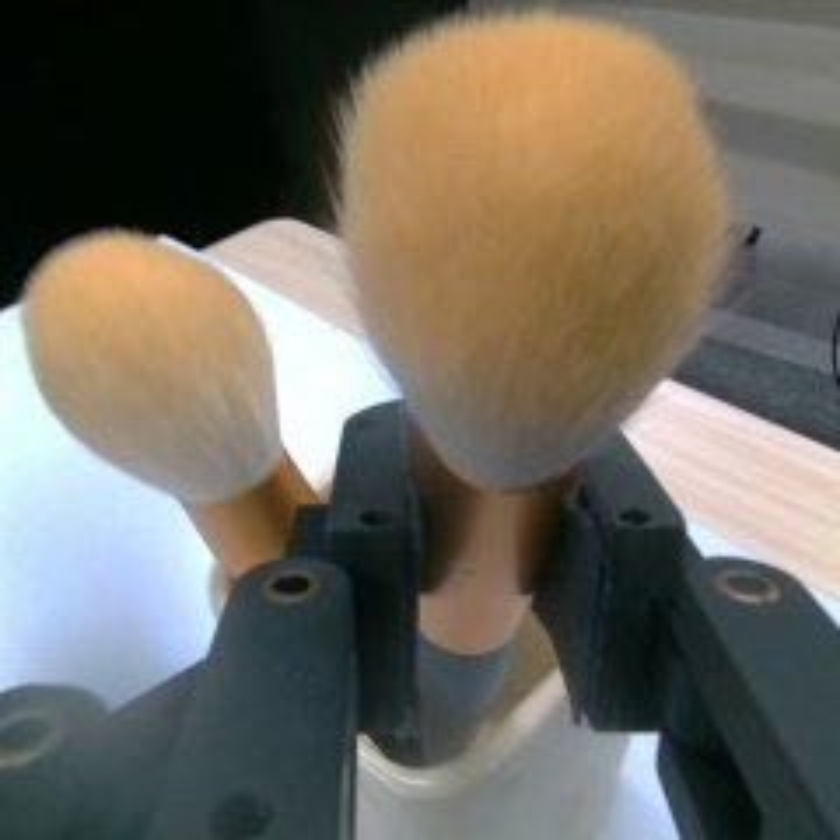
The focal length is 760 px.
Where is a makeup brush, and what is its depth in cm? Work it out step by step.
Pixel: (145, 337)
Edges: (112, 464), (249, 309)
Apparent size = √((249 - 112)² + (464 - 309)²) = 207 px
True size ≈ 3.8 cm
Distance = focal length × true size / apparent size = 760 × 3.8 / 207 = 14.0 cm
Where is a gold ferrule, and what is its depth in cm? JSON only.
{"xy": [243, 526], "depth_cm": 15.1}
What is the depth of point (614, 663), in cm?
7.8
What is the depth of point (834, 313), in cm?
145.3
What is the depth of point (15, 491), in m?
0.36
